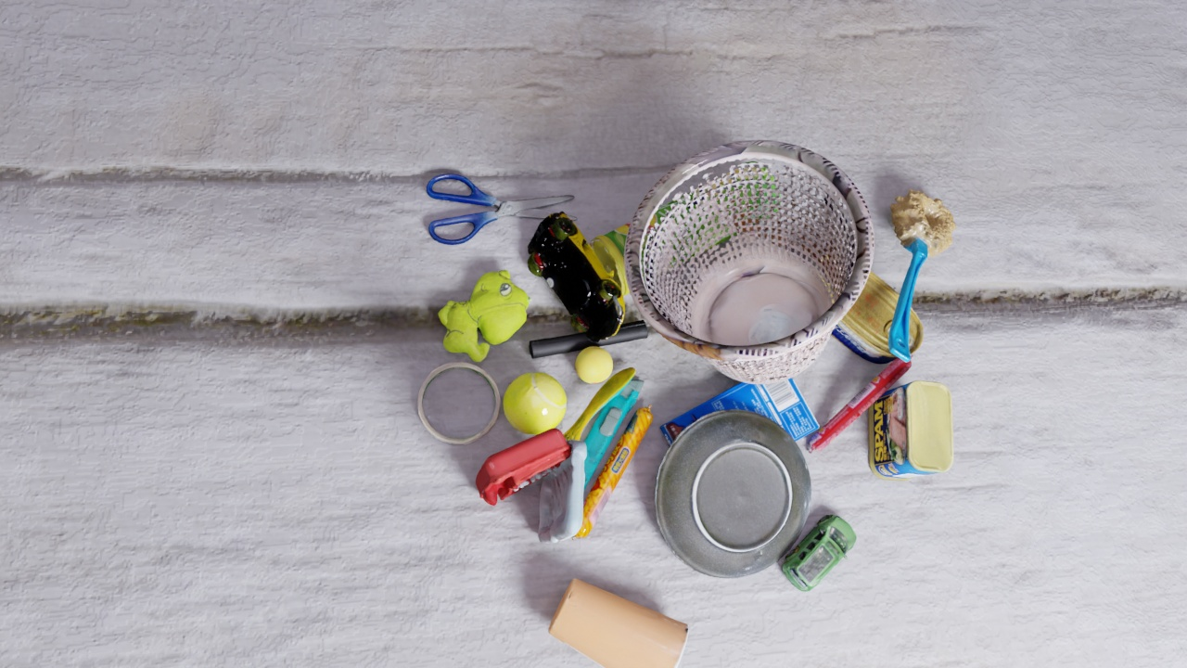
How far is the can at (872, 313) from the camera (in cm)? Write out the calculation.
Edges: (854, 304), (919, 347)
Actual size across the line of sight ≈ 8.9 cm
Size in pixels = sqrt((919 - 854)^2 + (347 - 304)^2) = 78 px
Focal length ≈ 850 px
Distance from the camera = focal length * actual size / size in pixels = 850 * 8.9 / 78 = 97.0 cm
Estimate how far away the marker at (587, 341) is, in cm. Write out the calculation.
Edges: (528, 350), (648, 328)
Actual size across the line of sight ≈ 13.3 cm
Size in pixels = sqrt((648 - 528)^2 + (350 - 328)^2) = 122 px
Distance from the camera = focal length * actual size / size in pixels = 850 * 13.3 / 122 = 92.7 cm
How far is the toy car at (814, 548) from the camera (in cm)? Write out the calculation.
Edges: (846, 521), (790, 582)
Actual size across the line of sight ≈ 8.8 cm
Size in pixels = sqrt((846 - 790)^2 + (582 - 521)^2) = 83 px
Distance from the camera = focal length * actual size / size in pixels = 850 * 8.8 / 83 = 90.1 cm
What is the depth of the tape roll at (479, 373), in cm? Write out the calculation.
Edges: (416, 403), (501, 403)
Actual size across the line of sight ≈ 8.9 cm
Size in pixels = 501 - 416 = 85 px
Distance from the camera = focal length * actual size / size in pixels = 850 * 8.9 / 85 = 89.0 cm
